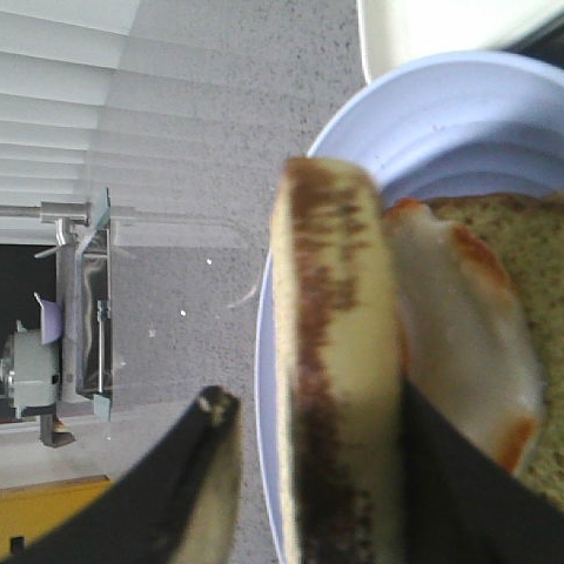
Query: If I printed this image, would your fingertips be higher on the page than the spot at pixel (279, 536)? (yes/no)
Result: yes
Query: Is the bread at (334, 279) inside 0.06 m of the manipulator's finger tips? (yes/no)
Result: yes
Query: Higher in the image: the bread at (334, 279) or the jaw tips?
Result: the bread at (334, 279)
